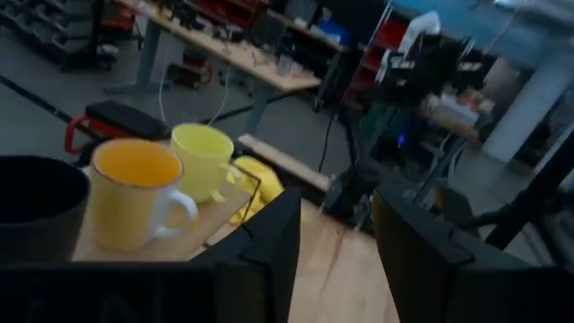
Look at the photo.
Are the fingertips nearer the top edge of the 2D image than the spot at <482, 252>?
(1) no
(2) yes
2

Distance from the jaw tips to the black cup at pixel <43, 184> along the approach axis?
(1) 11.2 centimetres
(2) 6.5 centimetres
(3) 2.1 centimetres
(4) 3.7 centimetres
1

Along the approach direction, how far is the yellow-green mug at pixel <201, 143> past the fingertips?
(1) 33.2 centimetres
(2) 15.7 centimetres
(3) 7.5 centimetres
1

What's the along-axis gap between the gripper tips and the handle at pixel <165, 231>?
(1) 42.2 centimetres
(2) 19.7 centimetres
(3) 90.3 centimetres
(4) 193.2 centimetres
2

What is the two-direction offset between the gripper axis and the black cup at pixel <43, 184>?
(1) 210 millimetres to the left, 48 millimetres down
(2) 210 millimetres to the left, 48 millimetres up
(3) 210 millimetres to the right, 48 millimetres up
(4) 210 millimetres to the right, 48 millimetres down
1

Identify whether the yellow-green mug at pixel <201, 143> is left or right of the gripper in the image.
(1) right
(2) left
2

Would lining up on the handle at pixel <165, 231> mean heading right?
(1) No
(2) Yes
1

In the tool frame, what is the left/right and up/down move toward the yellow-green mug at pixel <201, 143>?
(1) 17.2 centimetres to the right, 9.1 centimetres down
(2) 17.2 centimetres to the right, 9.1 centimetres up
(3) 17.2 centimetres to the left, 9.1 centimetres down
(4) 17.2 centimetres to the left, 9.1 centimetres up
3

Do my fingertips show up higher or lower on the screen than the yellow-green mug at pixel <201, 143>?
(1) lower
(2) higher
1

